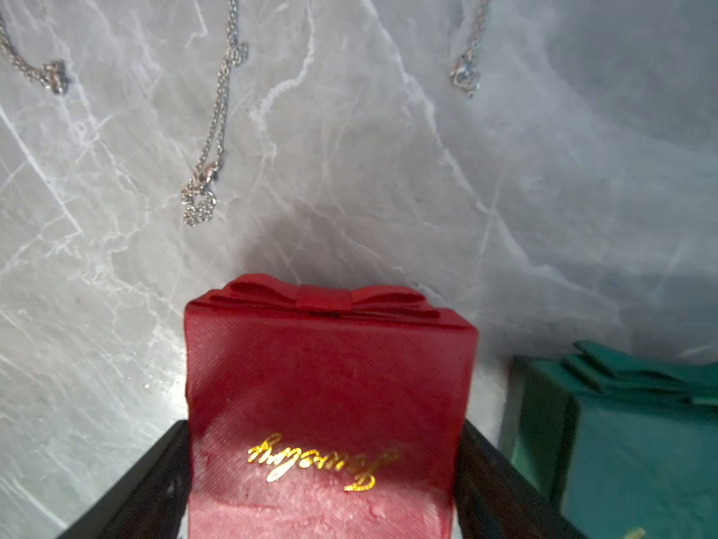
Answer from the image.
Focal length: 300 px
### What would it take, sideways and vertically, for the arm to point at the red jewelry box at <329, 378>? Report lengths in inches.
right by 0.1 inches, up by 0.9 inches

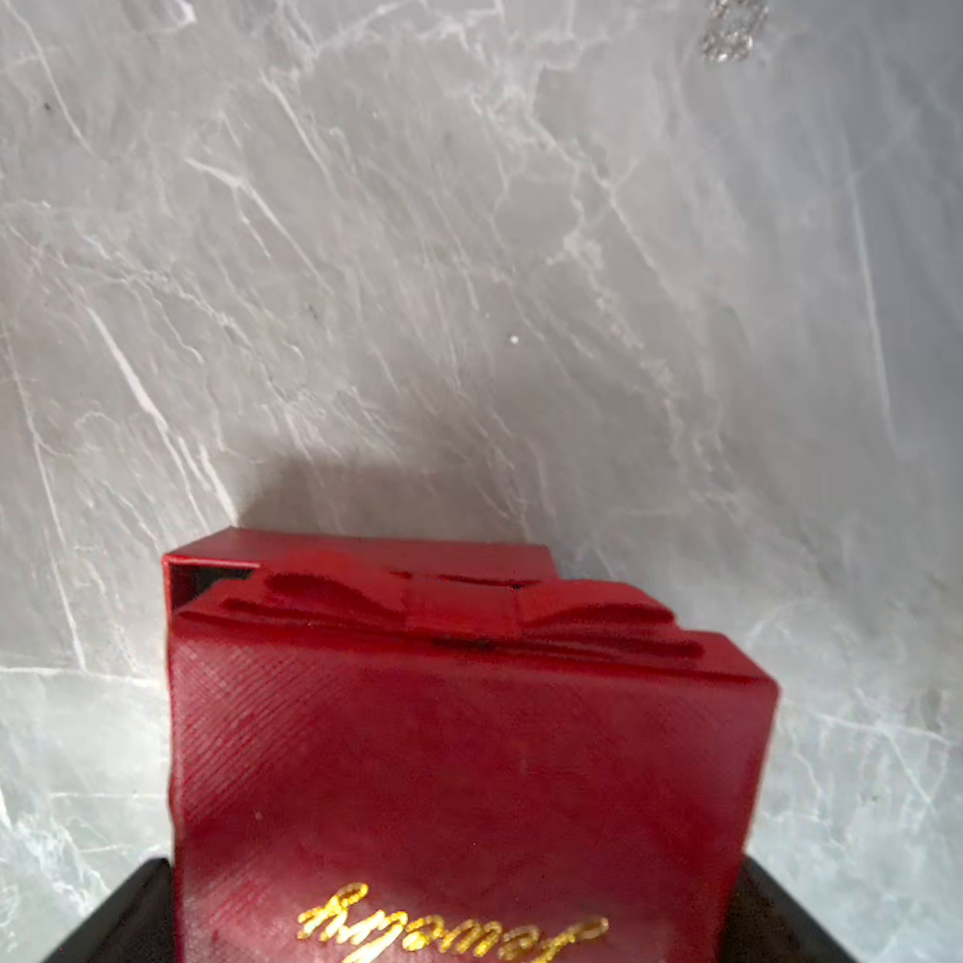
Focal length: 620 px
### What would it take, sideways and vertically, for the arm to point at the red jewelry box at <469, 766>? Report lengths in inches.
right by 0.1 inches, up by 0.9 inches

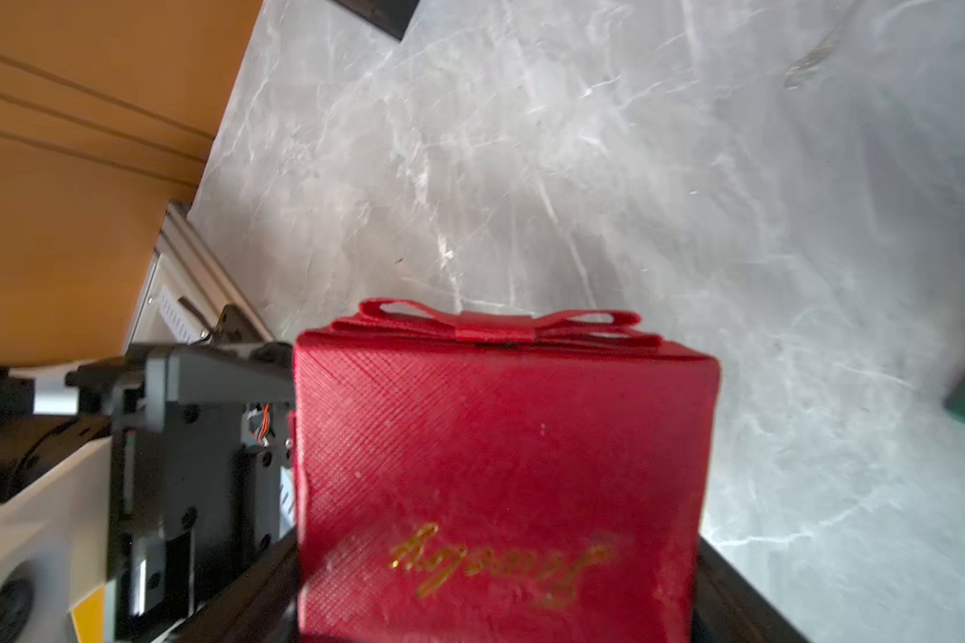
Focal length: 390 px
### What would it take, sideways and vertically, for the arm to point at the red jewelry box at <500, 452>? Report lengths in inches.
right by 0.1 inches, up by 1.3 inches

